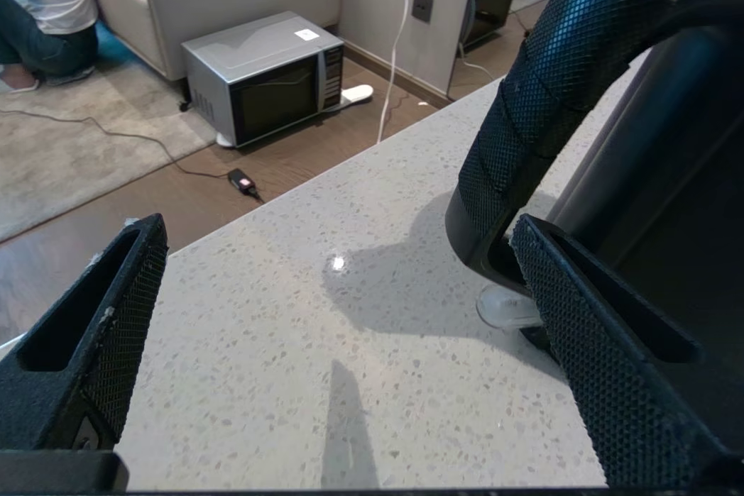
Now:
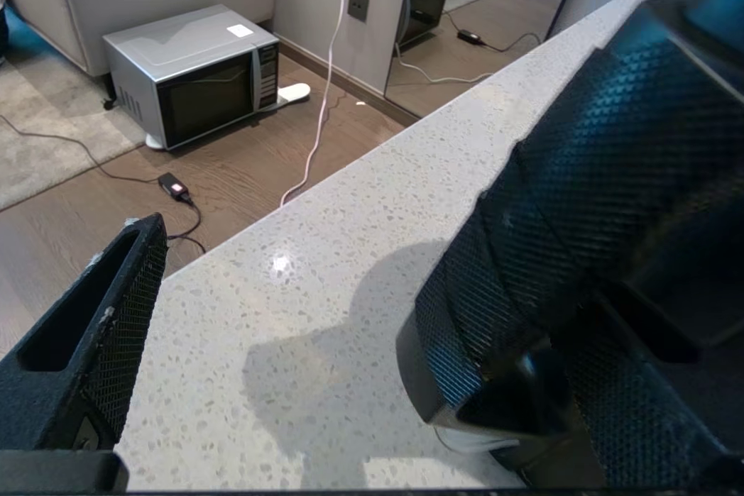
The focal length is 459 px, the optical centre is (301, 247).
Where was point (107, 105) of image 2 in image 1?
[182, 107]
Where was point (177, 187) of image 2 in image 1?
[245, 182]
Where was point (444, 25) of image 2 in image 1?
[510, 25]
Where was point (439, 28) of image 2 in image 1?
[506, 28]
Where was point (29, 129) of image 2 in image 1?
[114, 129]
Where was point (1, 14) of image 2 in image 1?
[93, 28]
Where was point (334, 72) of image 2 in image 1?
[397, 73]
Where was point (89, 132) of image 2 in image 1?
[166, 131]
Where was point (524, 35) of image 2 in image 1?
hidden
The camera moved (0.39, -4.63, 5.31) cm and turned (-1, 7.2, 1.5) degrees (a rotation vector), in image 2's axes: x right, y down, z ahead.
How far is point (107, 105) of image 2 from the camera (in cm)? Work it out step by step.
In image 1: (182, 107)
Lens distortion: small
With the camera's turn undone = (182, 107) rotated by (1, -7.2, -1.5) degrees = (113, 96)
Parallax in y = 96 - 105 = -9 px, too small to triangulate
Depth by eye ≈ 153.4 cm
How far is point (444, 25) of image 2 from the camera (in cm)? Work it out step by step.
In image 1: (510, 25)
Lens distortion: small
With the camera's turn undone = (510, 25) rotated by (1, -7.2, -1.5) degrees = (440, 21)
Parallax in x = 440 - 444 = -4 px, too small to triangulate
Depth by eye ≈ 203.8 cm
